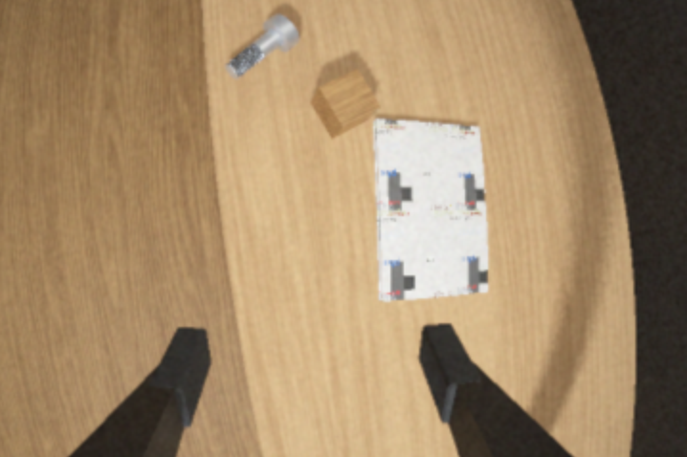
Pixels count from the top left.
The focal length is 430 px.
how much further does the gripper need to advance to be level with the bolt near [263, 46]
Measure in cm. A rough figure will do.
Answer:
~32 cm
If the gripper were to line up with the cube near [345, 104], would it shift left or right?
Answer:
right
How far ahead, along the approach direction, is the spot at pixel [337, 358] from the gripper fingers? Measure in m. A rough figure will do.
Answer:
~0.25 m
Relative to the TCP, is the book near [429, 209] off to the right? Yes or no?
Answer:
yes
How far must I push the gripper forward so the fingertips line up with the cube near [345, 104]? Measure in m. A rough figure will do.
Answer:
~0.30 m
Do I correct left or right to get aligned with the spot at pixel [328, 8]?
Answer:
right
